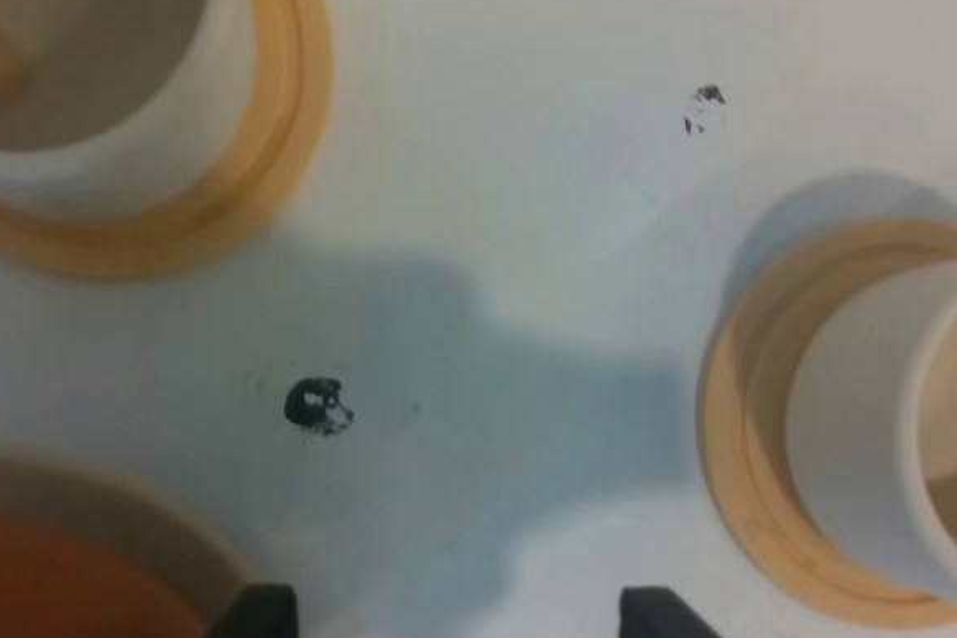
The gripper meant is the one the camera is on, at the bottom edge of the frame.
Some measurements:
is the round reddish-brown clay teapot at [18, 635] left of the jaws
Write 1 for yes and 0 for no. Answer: 1
